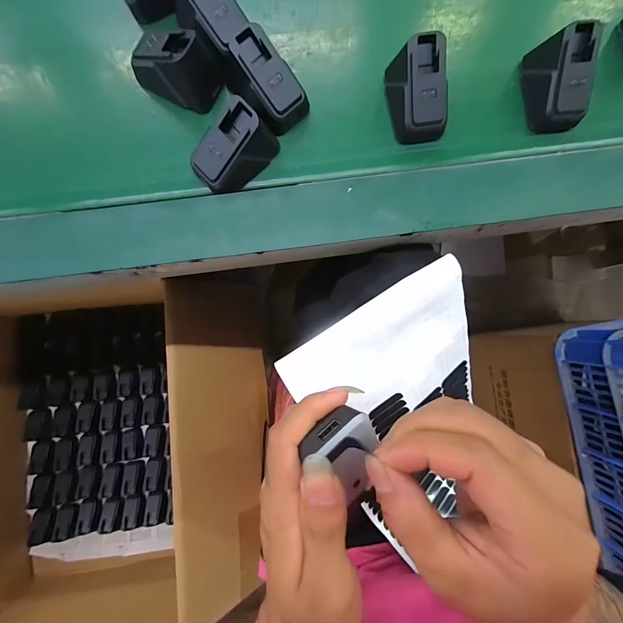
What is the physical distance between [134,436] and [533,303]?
1.165 m

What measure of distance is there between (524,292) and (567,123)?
0.880m

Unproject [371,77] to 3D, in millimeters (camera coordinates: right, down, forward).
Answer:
(51, -203, 275)

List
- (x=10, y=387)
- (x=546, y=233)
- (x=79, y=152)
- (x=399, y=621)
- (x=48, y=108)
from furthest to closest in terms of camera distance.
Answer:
(x=79, y=152) > (x=48, y=108) > (x=546, y=233) > (x=10, y=387) > (x=399, y=621)

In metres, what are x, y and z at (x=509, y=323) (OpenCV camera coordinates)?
(0.649, 0.041, 1.045)

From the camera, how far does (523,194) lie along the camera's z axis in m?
0.273

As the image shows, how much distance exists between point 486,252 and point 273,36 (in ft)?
2.869

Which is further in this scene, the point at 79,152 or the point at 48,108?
the point at 79,152

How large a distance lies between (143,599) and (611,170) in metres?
1.246

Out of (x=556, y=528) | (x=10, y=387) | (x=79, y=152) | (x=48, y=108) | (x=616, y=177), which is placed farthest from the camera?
(x=79, y=152)

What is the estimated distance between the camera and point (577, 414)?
56.3 centimetres

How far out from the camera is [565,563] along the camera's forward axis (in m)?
0.111

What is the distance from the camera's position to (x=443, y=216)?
267mm

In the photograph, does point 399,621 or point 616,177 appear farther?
point 616,177

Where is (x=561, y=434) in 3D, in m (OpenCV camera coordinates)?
(0.520, 0.256, 0.662)

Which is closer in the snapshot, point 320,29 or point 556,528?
point 556,528

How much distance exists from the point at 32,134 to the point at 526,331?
223.6 centimetres

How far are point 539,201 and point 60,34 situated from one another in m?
2.099

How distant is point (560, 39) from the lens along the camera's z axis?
0.246 meters

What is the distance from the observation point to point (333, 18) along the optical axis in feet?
0.931

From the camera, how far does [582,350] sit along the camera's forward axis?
0.554 meters

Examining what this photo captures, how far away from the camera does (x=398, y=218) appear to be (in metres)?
0.264

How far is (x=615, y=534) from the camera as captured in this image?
0.540 m
